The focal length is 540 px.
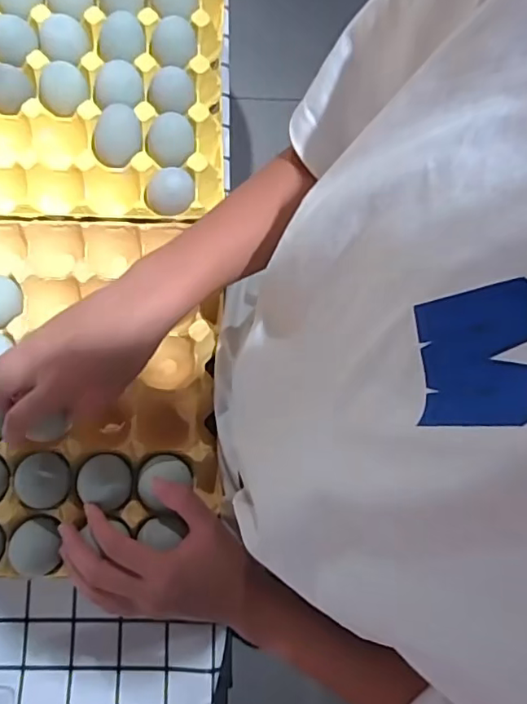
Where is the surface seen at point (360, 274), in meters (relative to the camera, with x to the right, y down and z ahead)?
(0.043, -0.036, 0.270)

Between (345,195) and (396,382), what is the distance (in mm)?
96

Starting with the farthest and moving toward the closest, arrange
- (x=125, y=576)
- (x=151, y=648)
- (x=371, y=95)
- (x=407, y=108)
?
(x=151, y=648) > (x=125, y=576) > (x=371, y=95) > (x=407, y=108)

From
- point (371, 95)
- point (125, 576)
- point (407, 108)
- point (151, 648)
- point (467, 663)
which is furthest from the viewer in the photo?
point (151, 648)

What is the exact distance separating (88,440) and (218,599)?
0.511 ft

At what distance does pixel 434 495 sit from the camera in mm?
207

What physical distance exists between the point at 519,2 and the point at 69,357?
0.905 ft

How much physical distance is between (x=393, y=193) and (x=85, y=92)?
0.354m

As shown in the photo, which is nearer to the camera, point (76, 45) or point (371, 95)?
point (371, 95)

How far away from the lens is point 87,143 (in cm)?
48.7

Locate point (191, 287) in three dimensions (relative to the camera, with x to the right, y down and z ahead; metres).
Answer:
(-0.052, -0.042, 0.363)

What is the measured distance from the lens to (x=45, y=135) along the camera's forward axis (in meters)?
0.474

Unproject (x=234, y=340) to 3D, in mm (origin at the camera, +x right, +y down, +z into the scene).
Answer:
(-30, -8, 455)

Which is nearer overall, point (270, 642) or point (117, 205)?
point (270, 642)

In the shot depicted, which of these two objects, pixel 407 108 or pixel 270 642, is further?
pixel 270 642

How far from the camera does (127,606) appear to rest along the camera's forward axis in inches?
14.38

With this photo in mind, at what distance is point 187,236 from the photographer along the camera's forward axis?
0.373 metres

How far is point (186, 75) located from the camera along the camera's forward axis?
49.1 cm

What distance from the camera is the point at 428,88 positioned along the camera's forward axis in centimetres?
24.4

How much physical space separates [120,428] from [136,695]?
0.229 meters

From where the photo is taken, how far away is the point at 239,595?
0.390m

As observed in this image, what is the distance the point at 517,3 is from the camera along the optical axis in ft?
0.677

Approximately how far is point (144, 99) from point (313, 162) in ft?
0.683
